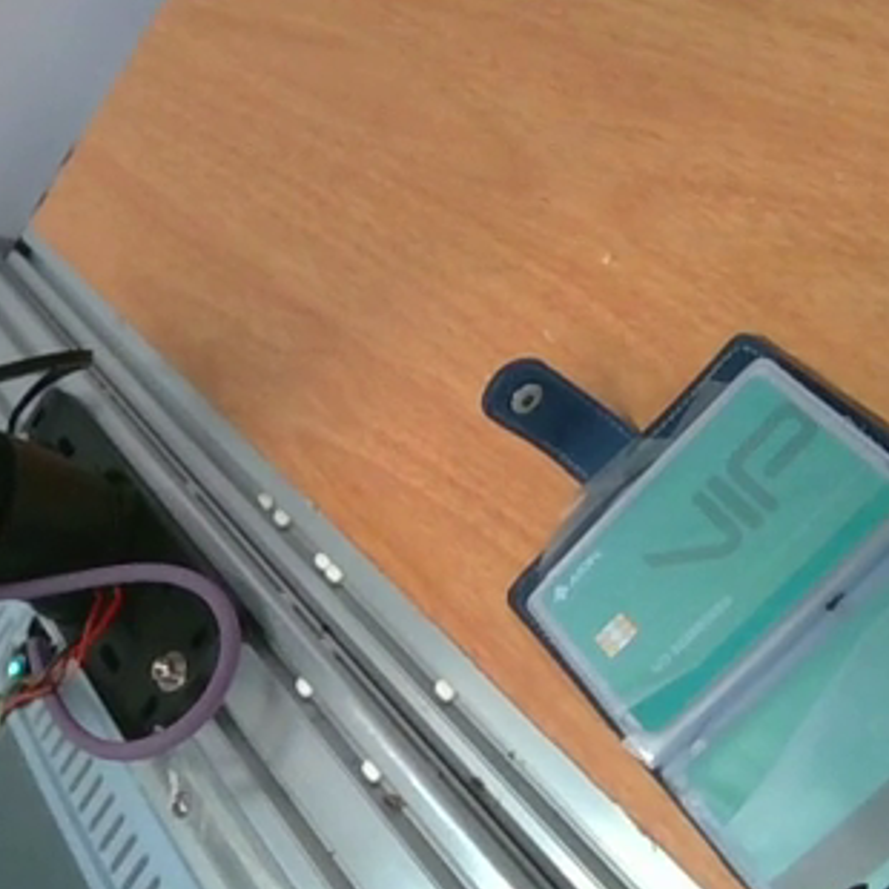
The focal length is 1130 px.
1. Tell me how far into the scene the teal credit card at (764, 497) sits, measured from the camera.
The teal credit card at (764, 497) appears at a camera distance of 0.286 m.
